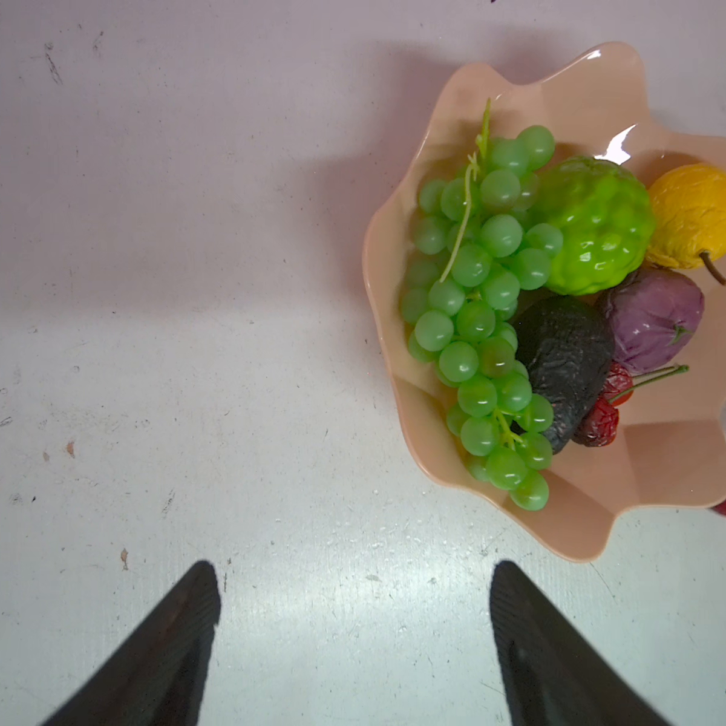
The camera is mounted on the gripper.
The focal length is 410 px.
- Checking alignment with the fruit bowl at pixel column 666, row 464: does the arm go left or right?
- I'd say right.
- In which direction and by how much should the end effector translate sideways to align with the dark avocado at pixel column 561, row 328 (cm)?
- Best guess: 12 cm to the right.
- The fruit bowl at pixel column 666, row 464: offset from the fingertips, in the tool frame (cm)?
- The hand-frame displacement from the fingertips to the fruit bowl at pixel column 666, row 464 is 19 cm to the right, 7 cm down and 12 cm forward.
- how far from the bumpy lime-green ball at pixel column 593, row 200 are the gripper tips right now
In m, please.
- The gap is 0.20 m.
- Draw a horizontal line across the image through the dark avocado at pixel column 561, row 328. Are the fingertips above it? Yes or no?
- No.
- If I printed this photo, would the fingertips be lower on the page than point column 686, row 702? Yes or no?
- No.
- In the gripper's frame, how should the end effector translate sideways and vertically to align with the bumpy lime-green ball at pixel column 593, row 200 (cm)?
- The gripper should go 12 cm to the right and 6 cm up.
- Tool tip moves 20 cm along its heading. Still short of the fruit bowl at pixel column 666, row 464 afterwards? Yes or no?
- no
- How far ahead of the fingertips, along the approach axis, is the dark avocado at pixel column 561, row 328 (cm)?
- Still 14 cm.
